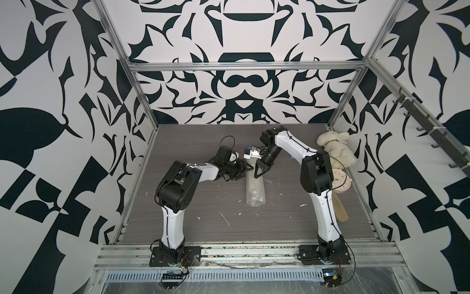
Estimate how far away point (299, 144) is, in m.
0.67
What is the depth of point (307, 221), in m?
0.85
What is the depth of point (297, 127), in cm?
125.1
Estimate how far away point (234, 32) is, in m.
0.83
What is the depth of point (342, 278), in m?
0.71
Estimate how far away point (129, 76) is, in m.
0.97
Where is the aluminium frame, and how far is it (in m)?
(118, 268), 0.726 m
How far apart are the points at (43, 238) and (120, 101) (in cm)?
61.0
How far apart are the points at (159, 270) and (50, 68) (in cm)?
78.5
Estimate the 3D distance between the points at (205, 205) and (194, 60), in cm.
71.9
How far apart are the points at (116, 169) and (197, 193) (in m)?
0.54
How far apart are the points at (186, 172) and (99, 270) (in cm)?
57.5
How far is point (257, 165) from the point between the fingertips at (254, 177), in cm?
6.8
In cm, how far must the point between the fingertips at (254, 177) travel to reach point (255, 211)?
15.7
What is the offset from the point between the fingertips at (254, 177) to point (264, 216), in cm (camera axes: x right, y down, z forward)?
4.3, 17.4, -3.1
